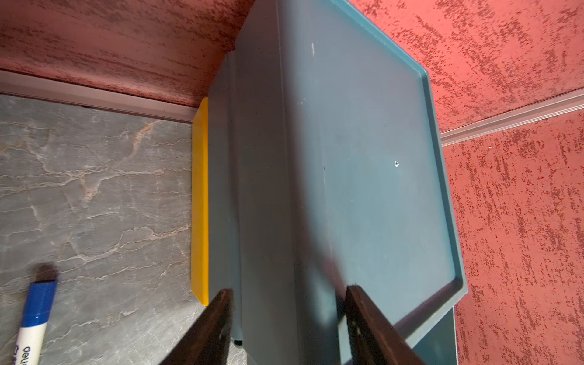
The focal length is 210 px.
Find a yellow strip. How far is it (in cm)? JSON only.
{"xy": [199, 238], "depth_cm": 21.7}
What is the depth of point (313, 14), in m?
0.110
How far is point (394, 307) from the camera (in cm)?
11.8
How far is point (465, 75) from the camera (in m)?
0.314
